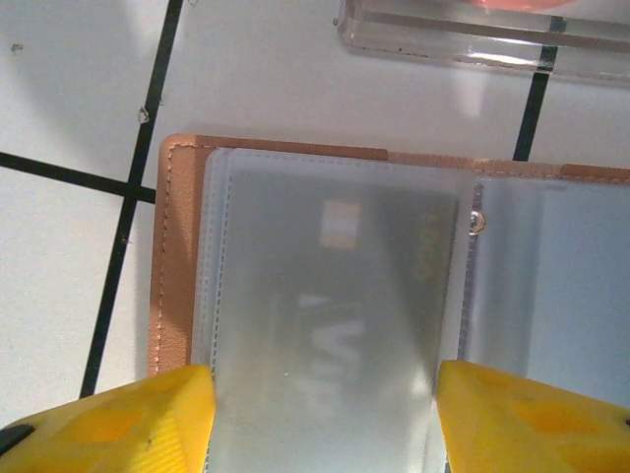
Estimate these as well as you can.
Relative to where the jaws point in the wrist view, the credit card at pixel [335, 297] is 18 mm up.
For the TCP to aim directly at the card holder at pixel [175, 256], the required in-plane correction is 39 mm left and 23 mm up.
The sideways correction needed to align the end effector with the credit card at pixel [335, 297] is 3 mm right.
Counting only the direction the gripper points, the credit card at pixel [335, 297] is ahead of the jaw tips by 10 mm.
